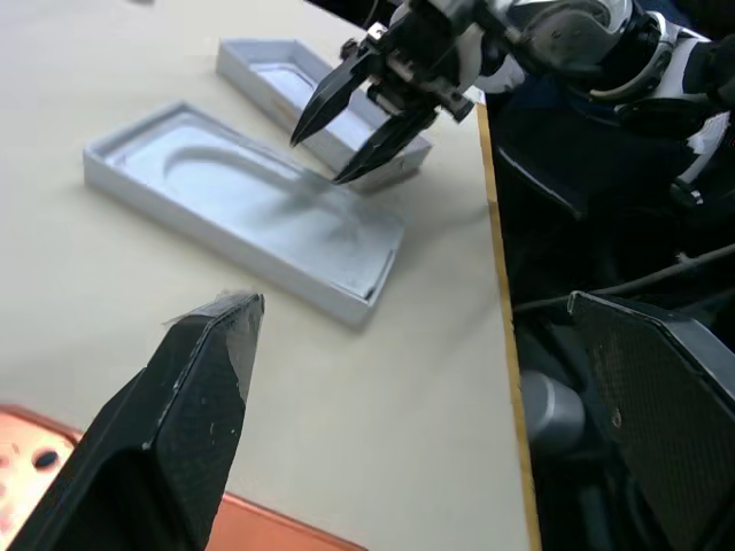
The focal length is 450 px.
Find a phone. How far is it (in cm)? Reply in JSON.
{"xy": [37, 444], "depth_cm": 14.1}
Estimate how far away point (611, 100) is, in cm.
32.5
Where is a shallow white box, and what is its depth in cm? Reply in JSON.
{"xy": [302, 232], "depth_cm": 26.8}
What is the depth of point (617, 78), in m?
0.313
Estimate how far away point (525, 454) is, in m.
0.235
